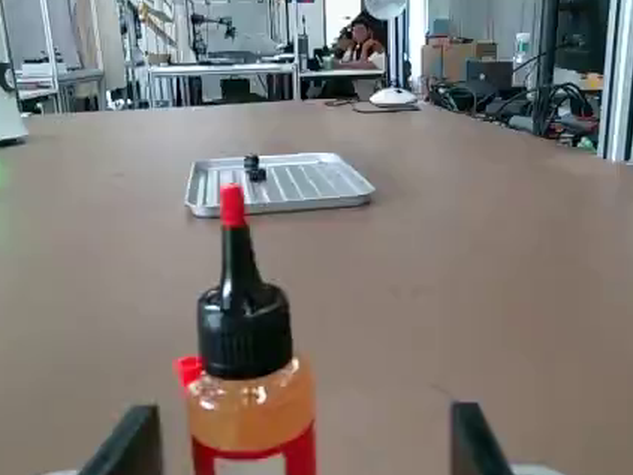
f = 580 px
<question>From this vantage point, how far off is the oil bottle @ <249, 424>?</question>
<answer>13.5 centimeters</answer>
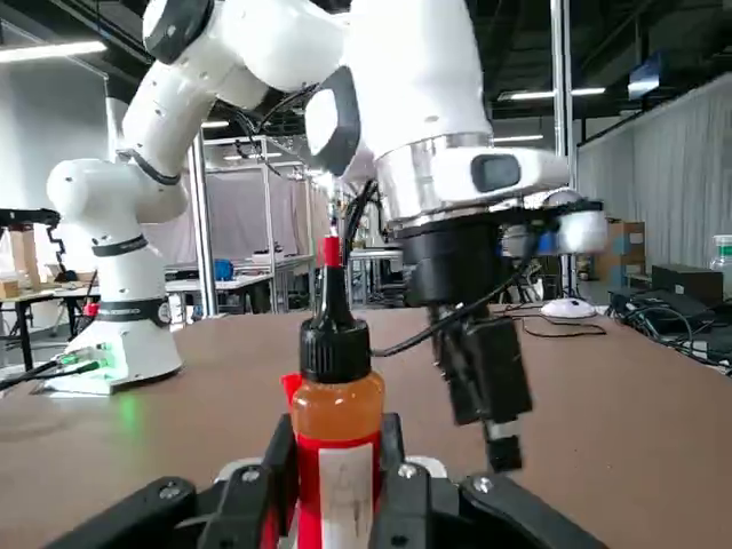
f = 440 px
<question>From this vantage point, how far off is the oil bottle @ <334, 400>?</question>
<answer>12.1 centimeters</answer>
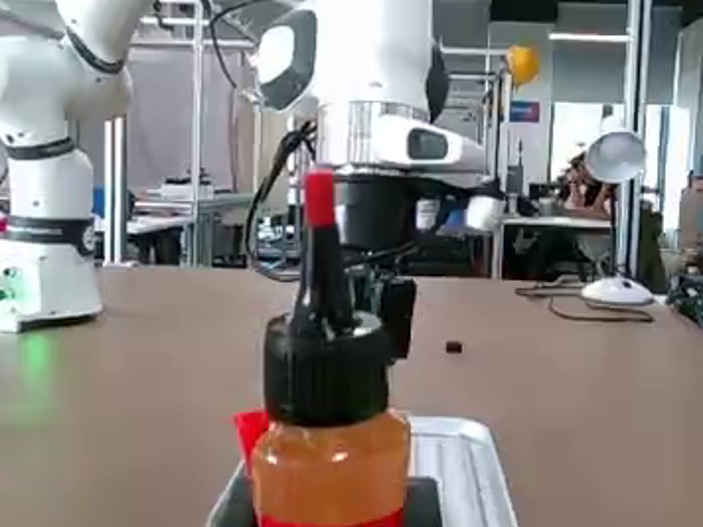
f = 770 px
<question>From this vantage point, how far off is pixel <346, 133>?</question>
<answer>56.4 centimeters</answer>
